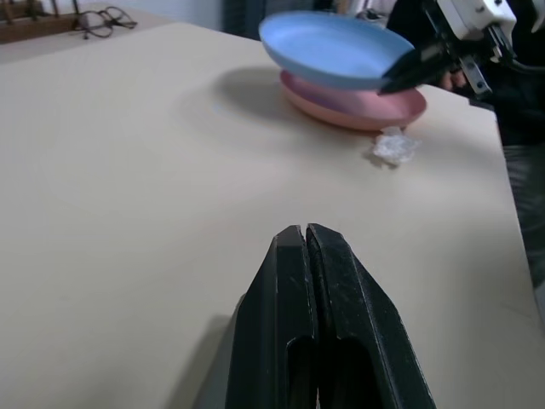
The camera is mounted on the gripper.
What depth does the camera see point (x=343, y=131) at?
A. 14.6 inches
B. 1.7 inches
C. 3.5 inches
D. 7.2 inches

A.

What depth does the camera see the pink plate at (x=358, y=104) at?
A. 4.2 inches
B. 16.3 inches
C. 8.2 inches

B.

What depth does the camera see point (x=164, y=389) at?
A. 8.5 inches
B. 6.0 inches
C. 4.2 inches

B.

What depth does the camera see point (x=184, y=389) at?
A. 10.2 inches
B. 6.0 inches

B.

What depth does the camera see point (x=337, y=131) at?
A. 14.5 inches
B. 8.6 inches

A.

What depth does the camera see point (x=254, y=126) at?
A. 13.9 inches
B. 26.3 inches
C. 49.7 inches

A.

